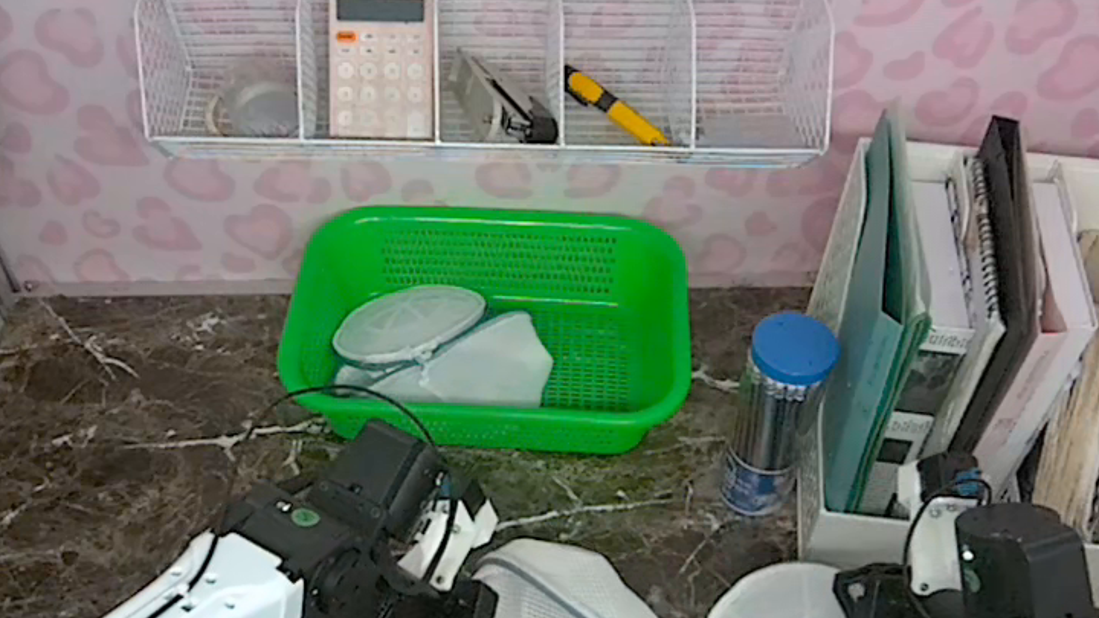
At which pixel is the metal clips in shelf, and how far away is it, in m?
(495, 110), 0.909 m
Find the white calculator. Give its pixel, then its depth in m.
(382, 87), 0.964 m
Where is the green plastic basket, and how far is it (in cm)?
(545, 325), 119.9 cm
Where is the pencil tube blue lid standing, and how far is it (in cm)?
(797, 353), 90.2 cm
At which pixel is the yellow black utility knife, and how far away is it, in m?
(582, 86), 1.006 m
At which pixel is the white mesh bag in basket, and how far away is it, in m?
(418, 342), 1.082 m
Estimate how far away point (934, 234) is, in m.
0.927
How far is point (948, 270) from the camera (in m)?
0.895
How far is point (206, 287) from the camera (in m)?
1.258
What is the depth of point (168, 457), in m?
1.098
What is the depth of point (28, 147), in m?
1.141
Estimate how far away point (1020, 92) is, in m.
1.097
